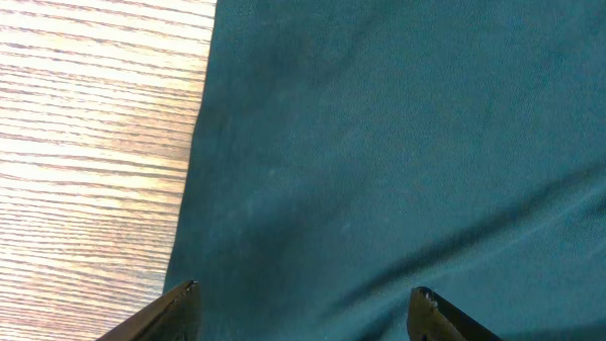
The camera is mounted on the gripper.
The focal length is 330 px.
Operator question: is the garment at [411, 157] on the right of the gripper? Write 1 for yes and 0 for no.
1

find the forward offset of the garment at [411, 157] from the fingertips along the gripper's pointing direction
Approx. 11.4 centimetres

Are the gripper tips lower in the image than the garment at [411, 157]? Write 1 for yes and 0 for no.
1

